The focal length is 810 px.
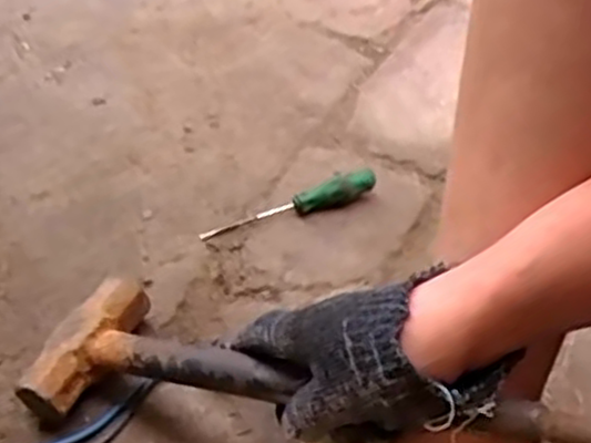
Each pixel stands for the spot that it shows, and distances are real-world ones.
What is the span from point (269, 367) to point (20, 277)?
251mm

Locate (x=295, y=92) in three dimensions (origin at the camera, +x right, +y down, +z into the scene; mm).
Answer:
(0, -117, 745)

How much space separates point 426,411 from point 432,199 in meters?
0.34

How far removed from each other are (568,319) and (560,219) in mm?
43

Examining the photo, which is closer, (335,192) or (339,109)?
(335,192)

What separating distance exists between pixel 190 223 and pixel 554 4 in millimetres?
363

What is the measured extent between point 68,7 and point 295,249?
395mm

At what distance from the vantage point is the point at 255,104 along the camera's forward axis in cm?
73.2

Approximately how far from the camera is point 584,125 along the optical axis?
354 mm

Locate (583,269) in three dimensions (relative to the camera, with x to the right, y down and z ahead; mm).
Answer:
(119, 20, 337)

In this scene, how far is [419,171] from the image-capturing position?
69.8 cm

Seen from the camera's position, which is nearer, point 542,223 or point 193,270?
point 542,223

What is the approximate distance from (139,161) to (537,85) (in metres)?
0.40

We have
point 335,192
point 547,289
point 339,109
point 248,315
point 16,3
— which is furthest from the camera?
point 16,3

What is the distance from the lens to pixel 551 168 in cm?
36.2

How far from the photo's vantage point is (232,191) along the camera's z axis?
66.4cm

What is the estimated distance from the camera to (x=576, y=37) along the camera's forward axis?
343 mm

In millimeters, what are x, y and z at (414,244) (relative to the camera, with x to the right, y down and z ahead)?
(93, 18, 642)

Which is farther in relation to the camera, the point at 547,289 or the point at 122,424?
the point at 122,424

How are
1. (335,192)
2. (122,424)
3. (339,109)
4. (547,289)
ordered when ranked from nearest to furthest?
(547,289)
(122,424)
(335,192)
(339,109)

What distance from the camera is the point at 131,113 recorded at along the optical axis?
0.72m

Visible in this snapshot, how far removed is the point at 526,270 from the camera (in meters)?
0.34

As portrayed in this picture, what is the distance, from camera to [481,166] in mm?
382
